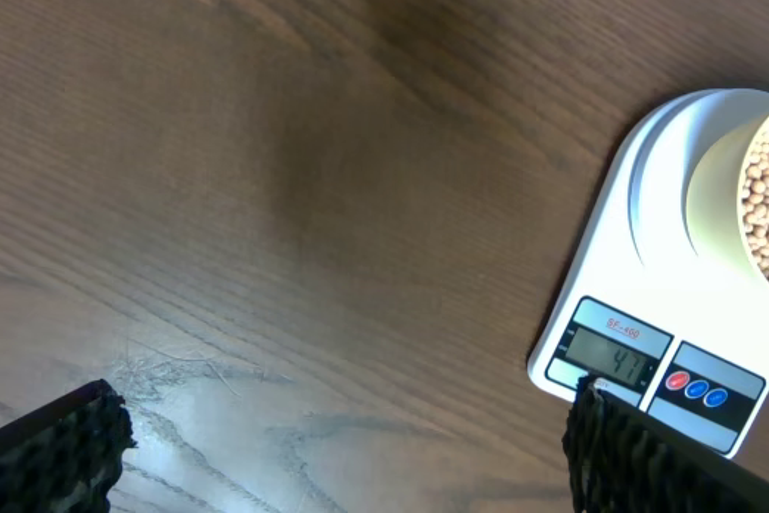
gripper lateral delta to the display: Right by 0.145 metres
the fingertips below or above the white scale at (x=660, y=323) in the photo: Below
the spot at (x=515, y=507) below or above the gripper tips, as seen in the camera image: Below
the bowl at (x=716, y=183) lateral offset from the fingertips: Right by 0.187 metres
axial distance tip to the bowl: 0.162 metres
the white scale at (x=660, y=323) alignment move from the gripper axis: Right by 0.187 metres, then down by 0.094 metres
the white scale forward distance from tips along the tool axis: 0.167 metres
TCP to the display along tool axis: 0.157 metres
